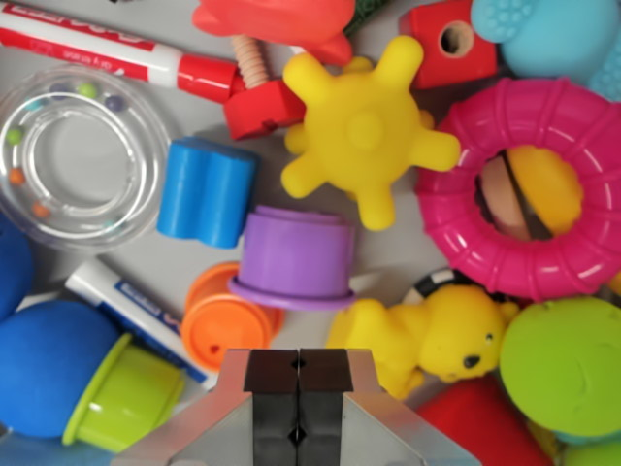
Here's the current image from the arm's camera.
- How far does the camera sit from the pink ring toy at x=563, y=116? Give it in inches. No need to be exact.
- 7 in or so.
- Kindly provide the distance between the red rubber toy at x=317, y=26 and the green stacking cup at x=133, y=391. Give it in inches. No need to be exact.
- roughly 7 in
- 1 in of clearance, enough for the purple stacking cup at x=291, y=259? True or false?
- false
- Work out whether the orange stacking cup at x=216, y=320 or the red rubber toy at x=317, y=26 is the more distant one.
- Probably the orange stacking cup.
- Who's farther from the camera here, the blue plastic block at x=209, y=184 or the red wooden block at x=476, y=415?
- The red wooden block is further.
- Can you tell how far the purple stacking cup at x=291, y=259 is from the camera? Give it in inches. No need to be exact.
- Depth: 8 in.
